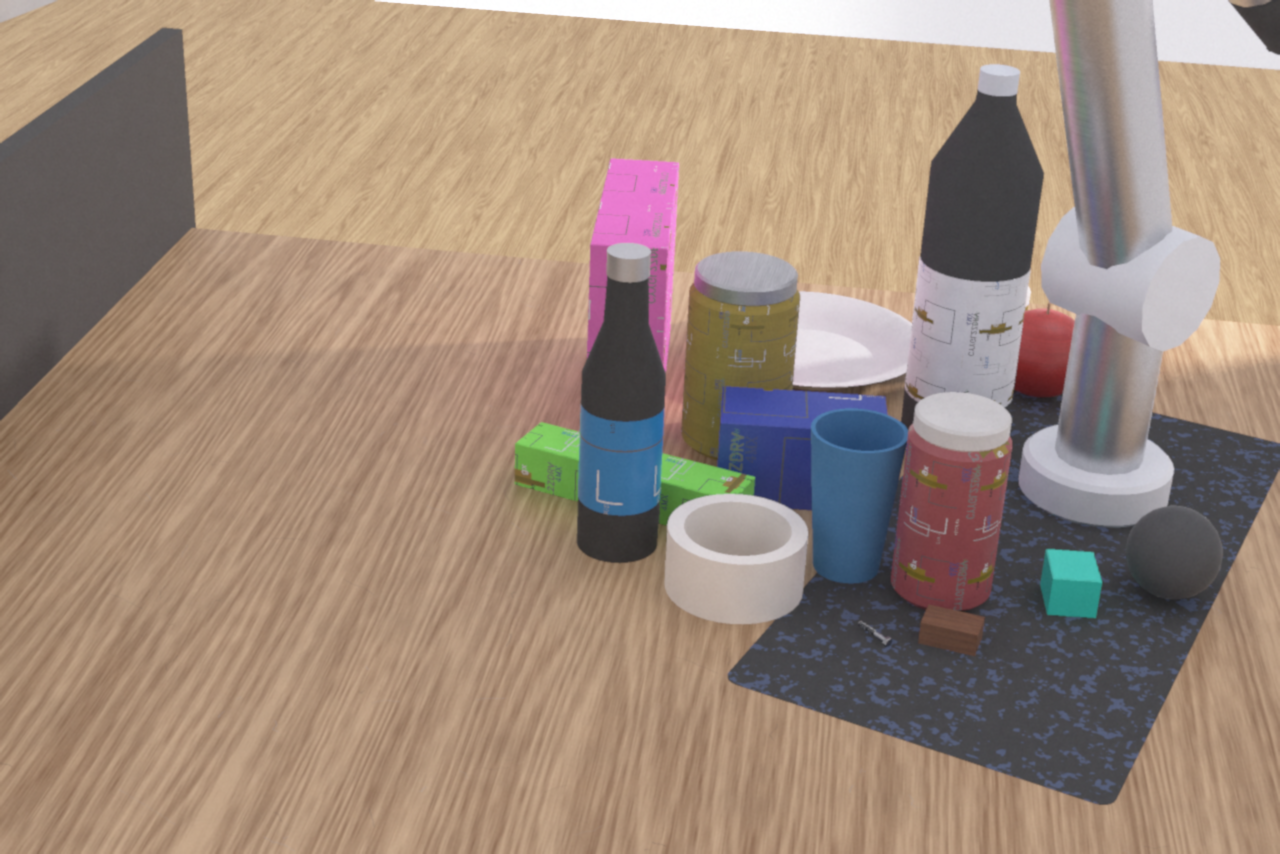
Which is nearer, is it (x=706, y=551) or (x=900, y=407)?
(x=706, y=551)

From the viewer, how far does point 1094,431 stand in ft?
4.714

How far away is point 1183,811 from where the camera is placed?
114.1 centimetres

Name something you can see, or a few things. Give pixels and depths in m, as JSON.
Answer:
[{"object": "block", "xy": [1070, 583], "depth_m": 1.318}, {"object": "jar", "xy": [736, 337], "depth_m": 1.462}]

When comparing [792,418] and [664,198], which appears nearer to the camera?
[792,418]

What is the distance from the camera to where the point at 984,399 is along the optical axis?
1.309 m

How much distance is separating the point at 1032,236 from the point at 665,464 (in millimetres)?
340

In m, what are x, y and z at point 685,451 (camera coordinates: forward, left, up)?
(1.532, -0.037, -0.020)

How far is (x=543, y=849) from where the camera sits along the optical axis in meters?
1.085

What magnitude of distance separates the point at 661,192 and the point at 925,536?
1.397 ft

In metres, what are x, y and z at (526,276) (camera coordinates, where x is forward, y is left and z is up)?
(1.847, 0.111, 0.147)

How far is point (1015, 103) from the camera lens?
4.733ft

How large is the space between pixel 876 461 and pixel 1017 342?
271 millimetres

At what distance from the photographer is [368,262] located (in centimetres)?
186.3

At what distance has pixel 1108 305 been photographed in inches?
54.35

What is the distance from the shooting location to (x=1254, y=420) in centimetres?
162.7

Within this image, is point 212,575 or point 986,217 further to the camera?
point 986,217

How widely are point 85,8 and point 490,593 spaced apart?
4.979m
